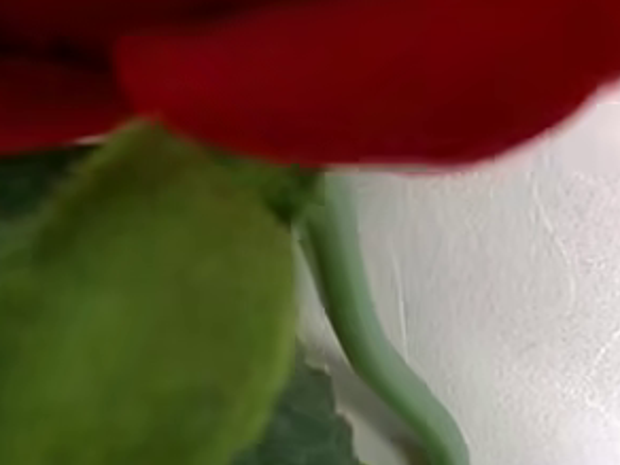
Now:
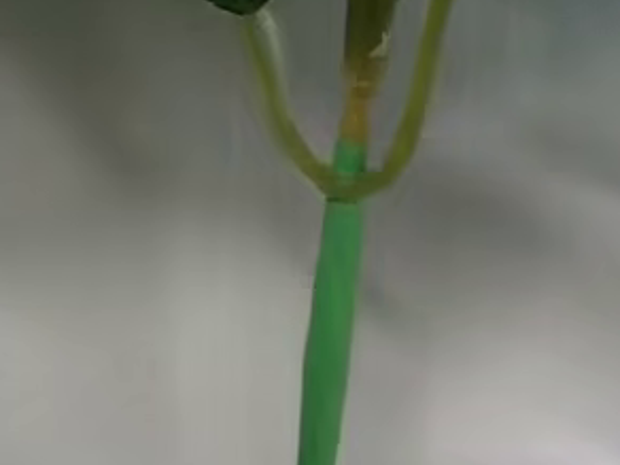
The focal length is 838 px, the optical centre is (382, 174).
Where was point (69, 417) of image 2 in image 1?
out of view
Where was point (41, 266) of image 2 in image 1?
out of view
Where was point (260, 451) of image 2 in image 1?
out of view
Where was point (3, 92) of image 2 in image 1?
out of view
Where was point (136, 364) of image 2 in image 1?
out of view
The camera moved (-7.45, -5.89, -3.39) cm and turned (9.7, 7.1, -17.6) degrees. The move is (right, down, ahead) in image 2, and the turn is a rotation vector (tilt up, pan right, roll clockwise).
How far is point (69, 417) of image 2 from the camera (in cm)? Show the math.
Same point in image 1: out of view, so can't triangulate
Depth by eye ≈ 11.1 cm
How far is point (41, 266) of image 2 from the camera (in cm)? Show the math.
Same point in image 1: out of view, so can't triangulate
Depth by eye ≈ 11.0 cm
